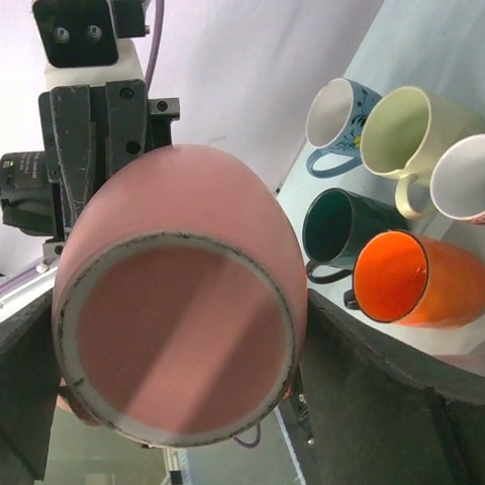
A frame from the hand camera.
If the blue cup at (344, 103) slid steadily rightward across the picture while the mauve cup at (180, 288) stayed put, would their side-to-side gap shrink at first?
No
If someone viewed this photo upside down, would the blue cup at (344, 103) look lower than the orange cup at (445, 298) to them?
Yes
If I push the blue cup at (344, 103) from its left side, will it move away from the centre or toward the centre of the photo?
Away from the centre
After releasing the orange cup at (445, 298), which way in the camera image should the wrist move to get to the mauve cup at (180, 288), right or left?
Left
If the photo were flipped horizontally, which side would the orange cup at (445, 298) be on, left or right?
Left
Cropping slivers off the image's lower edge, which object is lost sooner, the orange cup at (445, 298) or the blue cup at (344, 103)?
The orange cup
